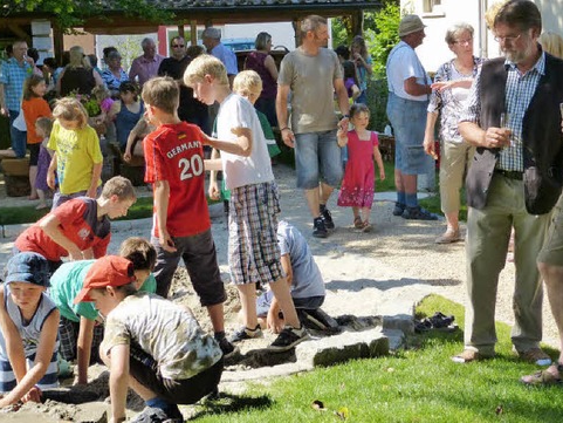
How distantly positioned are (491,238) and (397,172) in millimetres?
5826

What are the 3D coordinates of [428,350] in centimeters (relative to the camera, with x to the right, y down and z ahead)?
(91, 86, 668)

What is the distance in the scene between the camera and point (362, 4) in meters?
22.8

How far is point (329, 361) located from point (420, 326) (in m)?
1.06

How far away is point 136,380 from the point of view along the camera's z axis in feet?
18.3

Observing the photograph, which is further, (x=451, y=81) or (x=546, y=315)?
(x=451, y=81)

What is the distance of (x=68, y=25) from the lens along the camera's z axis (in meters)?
18.3

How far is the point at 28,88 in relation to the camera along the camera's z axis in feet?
50.2

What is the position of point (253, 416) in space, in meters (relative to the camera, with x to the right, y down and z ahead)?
(-0.14, 1.02, 5.41)

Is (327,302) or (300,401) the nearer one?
(300,401)

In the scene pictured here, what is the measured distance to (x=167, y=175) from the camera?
22.5ft

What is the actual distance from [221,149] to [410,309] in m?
1.70

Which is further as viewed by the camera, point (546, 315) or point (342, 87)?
point (342, 87)

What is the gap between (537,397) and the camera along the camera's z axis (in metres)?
5.44

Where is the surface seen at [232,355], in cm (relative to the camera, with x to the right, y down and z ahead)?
(-31, 91, 690)

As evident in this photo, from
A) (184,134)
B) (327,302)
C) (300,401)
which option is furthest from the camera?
(327,302)

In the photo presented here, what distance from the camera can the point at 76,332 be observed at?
7252 millimetres

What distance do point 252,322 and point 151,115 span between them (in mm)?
1543

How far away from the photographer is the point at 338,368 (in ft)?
20.7

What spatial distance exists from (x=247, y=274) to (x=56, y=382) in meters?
1.38

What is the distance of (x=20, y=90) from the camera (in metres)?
18.4

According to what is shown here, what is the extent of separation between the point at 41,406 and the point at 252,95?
2900 millimetres

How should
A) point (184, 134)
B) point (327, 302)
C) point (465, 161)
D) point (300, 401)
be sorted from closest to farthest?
1. point (300, 401)
2. point (184, 134)
3. point (327, 302)
4. point (465, 161)
